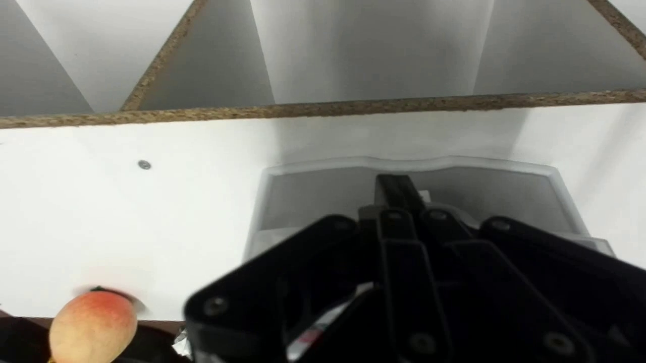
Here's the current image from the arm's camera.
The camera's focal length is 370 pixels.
Prompt: I'm trying to tell which is farther from the camera, the point at x=392, y=132 or the point at x=43, y=264.
Response: The point at x=43, y=264.

Prompt: I'm trying to tell which is farther from the camera, the point at x=530, y=216 or the point at x=225, y=196.
Response: The point at x=225, y=196.

Prompt: I'm trying to tell which is farther from the camera, the point at x=189, y=21 or the point at x=490, y=58.
Response: The point at x=490, y=58.

Prompt: Looking at this photo, what's the depth of the point at x=179, y=41, in millimetres? Roughly is fine.
Response: 278 mm.

Prompt: How much distance lies between the point at x=490, y=58 and the point at x=189, y=21, point to point, in millimetres? Roughly is fine.
Response: 339 mm.

Prompt: What's the as-the-crow-flies distance from the point at x=225, y=196 to the point at x=43, y=264, in millimetres? Roughly is fine.
Response: 230 mm.

